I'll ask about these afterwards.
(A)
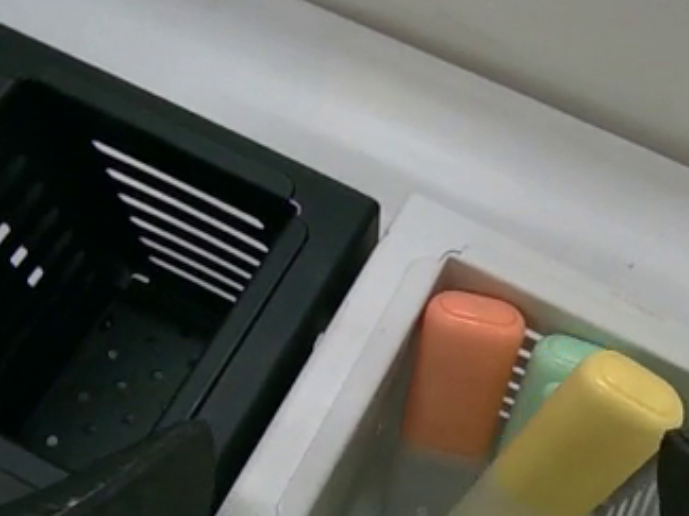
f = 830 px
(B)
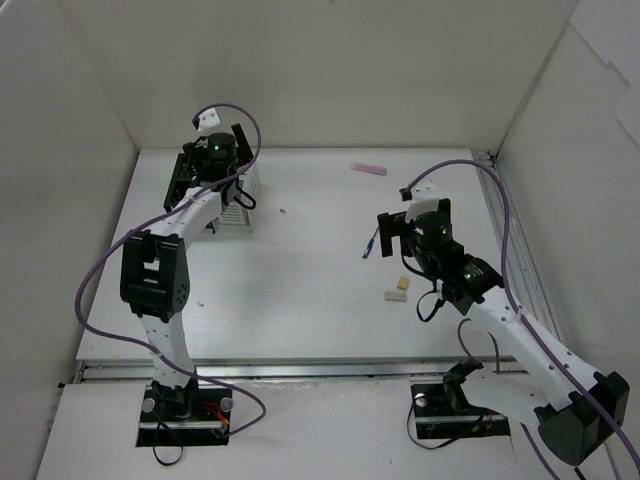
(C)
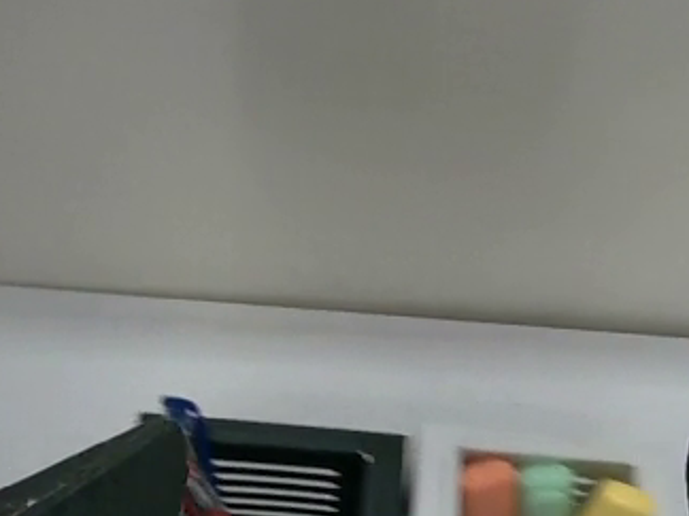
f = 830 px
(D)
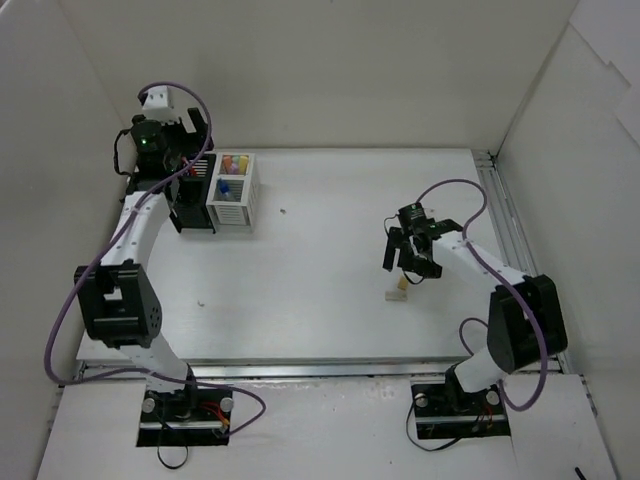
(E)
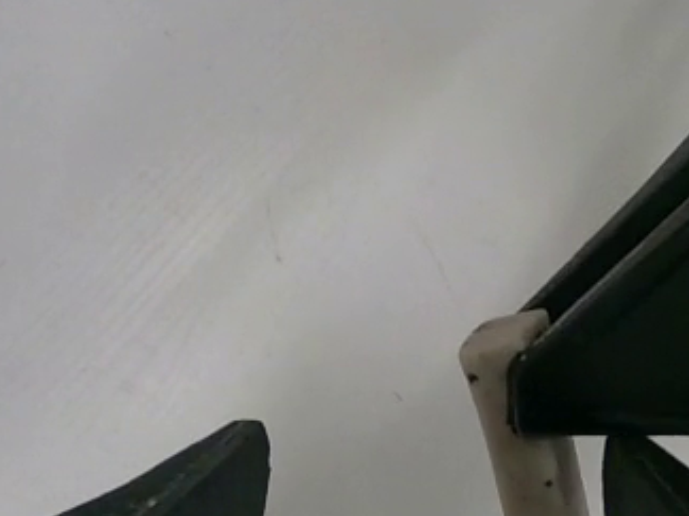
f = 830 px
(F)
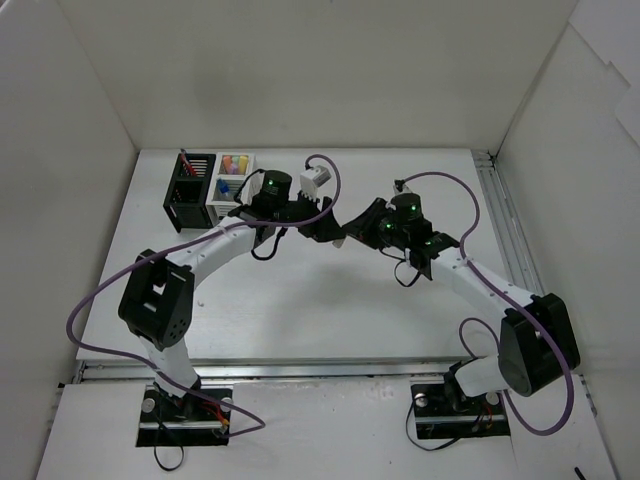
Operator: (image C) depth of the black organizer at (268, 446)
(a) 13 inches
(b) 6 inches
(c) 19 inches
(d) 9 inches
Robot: a
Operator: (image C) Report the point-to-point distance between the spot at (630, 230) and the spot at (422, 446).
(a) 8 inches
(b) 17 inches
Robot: a
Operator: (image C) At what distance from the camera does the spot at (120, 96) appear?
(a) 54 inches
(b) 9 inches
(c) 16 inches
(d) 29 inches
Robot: c
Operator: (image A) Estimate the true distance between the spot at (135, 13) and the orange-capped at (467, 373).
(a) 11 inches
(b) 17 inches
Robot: a
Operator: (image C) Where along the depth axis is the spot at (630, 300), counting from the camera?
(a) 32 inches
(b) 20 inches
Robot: b
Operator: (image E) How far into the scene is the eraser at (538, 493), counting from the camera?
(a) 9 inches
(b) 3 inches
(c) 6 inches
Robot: c
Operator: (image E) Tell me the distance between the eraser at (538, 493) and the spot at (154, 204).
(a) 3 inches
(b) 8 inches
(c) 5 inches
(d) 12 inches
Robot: b
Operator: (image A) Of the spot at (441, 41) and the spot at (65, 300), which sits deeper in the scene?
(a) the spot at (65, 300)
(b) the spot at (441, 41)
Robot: b
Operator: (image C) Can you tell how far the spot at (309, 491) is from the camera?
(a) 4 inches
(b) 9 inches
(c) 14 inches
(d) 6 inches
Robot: c
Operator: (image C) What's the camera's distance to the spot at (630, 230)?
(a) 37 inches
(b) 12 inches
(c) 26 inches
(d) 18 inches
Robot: d
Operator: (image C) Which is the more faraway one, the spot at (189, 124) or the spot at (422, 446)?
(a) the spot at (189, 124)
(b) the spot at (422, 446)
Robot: a
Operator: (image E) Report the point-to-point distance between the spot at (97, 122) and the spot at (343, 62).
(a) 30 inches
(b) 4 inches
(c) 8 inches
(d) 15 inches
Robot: b
